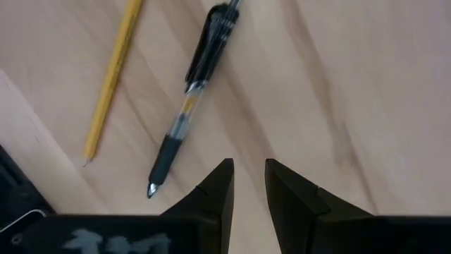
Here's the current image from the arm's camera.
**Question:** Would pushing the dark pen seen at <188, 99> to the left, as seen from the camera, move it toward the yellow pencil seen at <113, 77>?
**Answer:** Yes

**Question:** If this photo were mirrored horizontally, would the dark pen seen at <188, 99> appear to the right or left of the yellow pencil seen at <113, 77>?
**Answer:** Left

